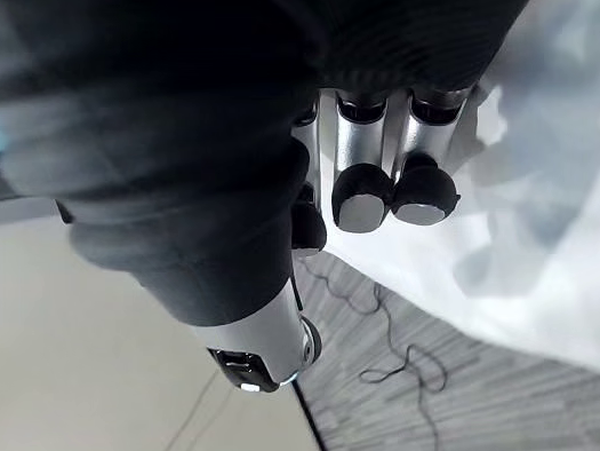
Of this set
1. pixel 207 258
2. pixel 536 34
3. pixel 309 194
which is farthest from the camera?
pixel 309 194

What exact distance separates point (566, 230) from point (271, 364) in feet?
0.343

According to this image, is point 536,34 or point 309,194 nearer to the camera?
point 536,34

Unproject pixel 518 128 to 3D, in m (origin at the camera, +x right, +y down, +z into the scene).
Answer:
(0.067, -0.030, 0.106)

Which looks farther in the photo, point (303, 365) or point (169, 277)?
point (303, 365)

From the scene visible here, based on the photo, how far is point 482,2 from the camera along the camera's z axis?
62 millimetres

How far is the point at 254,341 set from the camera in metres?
0.080

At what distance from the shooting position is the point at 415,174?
11.4 cm

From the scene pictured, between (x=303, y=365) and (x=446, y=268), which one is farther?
(x=446, y=268)

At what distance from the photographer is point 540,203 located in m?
0.114

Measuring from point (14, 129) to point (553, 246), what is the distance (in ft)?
0.481

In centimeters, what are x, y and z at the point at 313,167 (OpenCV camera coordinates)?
(0.5, -2.1, 12.7)

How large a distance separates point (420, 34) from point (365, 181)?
0.054 meters

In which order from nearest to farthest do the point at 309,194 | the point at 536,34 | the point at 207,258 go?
1. the point at 207,258
2. the point at 536,34
3. the point at 309,194

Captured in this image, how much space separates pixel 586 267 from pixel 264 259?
0.112m

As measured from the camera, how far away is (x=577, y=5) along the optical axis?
0.084 m

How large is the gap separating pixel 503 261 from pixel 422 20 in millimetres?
106

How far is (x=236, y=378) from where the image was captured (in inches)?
3.66

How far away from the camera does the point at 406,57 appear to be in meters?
0.070

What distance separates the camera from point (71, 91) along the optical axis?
0.146 feet

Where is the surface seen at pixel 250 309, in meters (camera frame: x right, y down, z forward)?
(-0.010, 0.018, 0.073)

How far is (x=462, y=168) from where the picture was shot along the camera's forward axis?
13.0 cm
